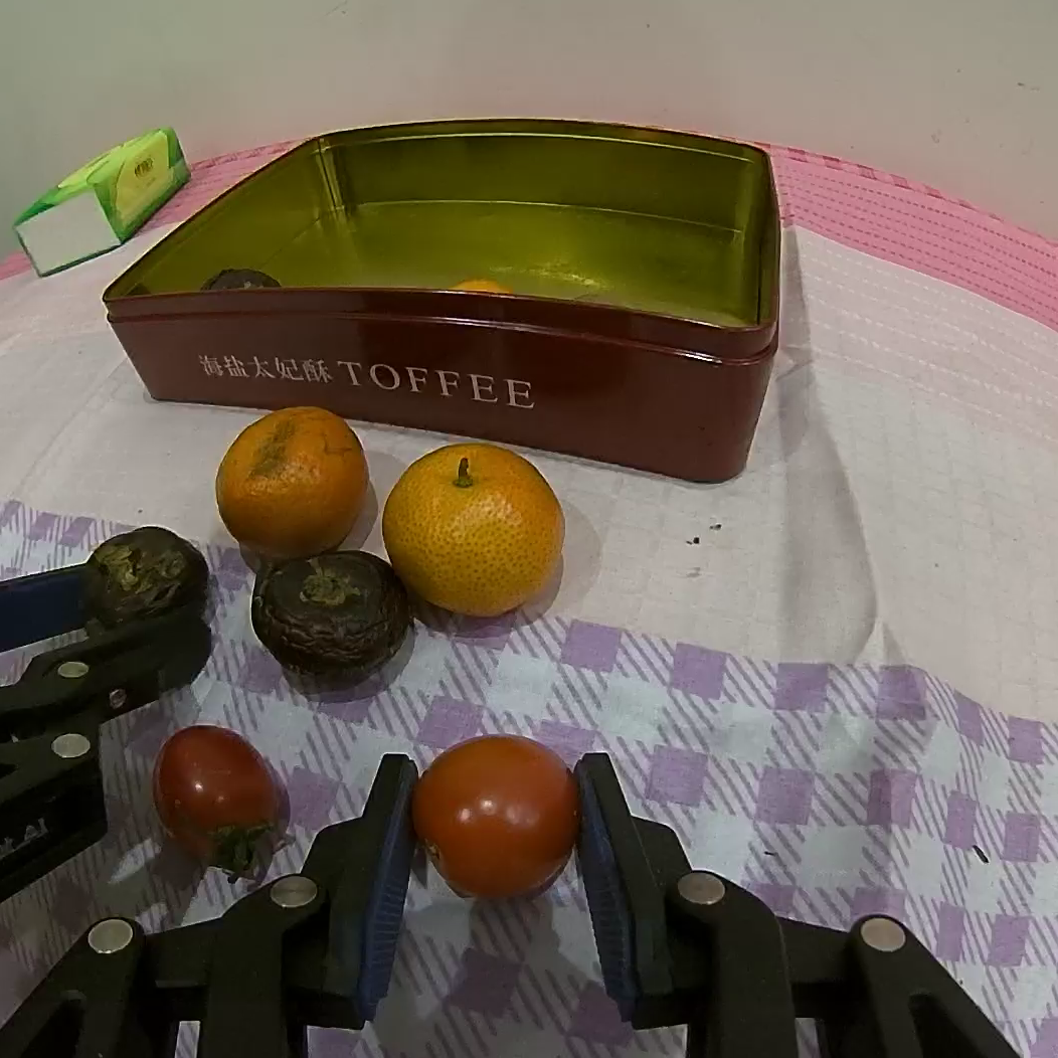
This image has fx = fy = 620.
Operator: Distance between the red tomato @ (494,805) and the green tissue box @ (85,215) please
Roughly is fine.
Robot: around 0.49m
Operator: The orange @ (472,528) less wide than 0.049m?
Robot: yes
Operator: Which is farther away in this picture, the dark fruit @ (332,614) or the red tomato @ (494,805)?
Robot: the dark fruit
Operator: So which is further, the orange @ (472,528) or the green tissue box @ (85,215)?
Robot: the green tissue box
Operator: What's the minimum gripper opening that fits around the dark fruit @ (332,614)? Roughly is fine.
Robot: around 0.04m
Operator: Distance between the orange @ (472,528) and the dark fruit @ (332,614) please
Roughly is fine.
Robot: around 0.04m
